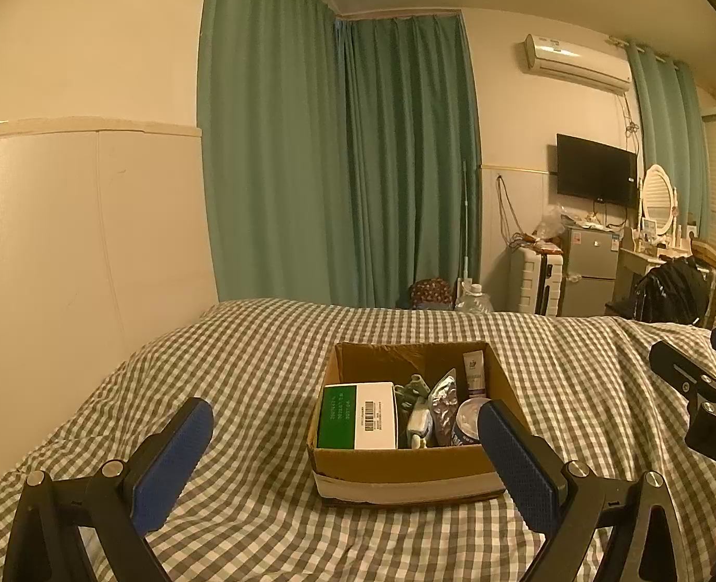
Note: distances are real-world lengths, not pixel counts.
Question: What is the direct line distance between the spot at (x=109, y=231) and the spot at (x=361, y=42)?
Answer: Approximately 2344 mm.

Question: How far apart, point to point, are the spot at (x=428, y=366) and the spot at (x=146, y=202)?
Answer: Approximately 626 mm.

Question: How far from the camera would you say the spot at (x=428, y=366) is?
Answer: Approximately 423 mm.

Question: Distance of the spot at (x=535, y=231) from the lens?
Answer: Approximately 1949 mm.

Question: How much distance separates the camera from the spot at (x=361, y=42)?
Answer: Approximately 1897 mm.

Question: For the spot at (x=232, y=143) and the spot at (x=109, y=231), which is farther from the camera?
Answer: The spot at (x=232, y=143).

